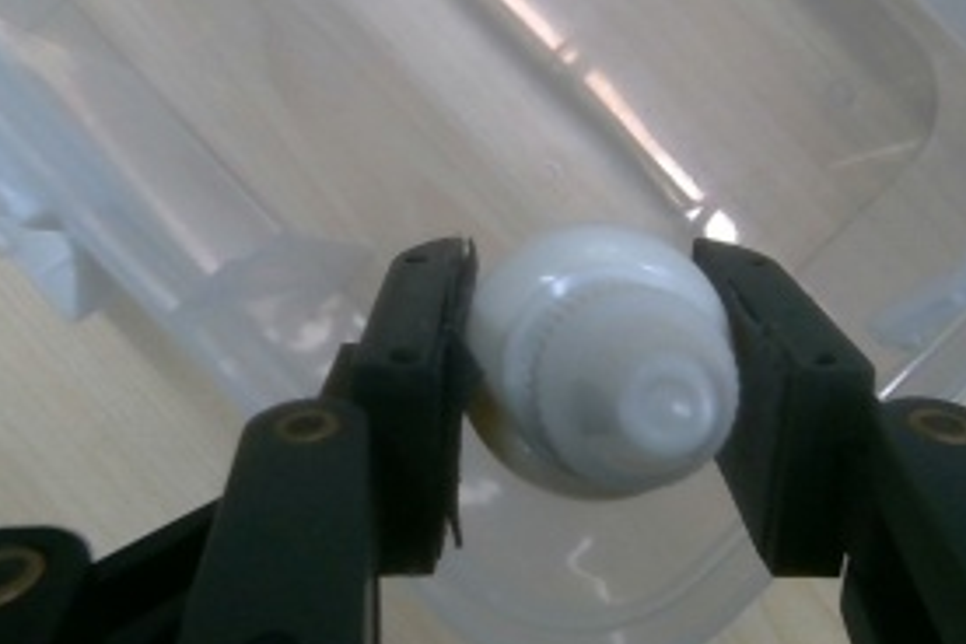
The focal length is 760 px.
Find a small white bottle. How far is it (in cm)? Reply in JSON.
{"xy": [596, 337], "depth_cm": 7.5}
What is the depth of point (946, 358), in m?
0.227
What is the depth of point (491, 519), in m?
0.226
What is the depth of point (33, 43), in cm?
23.0
